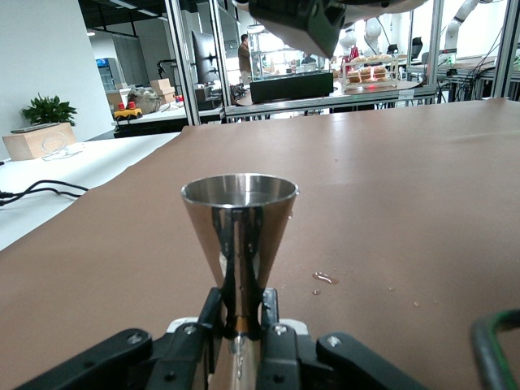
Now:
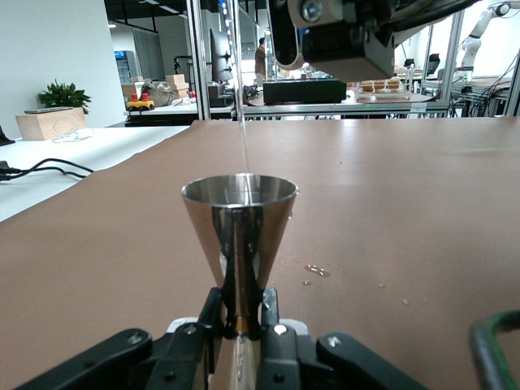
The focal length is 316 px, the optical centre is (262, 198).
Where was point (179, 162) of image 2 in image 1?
[174, 173]
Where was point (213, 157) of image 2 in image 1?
[207, 164]
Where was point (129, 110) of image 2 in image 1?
[117, 119]
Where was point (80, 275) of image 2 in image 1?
[88, 303]
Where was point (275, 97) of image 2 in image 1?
[263, 96]
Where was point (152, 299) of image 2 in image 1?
[163, 323]
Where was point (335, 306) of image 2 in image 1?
[346, 315]
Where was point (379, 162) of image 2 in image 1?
[373, 156]
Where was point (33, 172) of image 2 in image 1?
[27, 195]
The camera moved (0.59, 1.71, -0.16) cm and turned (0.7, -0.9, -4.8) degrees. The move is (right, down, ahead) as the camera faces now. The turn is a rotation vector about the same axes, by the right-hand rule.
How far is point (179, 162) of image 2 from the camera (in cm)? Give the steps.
In image 1: (174, 173)
Lens distortion: small
With the camera's turn undone = (174, 173) rotated by (-0.7, 0.9, 4.8) degrees = (182, 170)
Parallax in y = 170 − 162 = 8 px, too small to triangulate
Depth ≈ 74.3 cm
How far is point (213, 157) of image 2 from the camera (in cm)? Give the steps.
In image 1: (207, 164)
Lens distortion: small
With the camera's turn undone = (207, 164) rotated by (-0.7, 0.9, 4.8) degrees = (215, 164)
Parallax in y = 164 − 157 = 7 px, too small to triangulate
Depth ≈ 77.8 cm
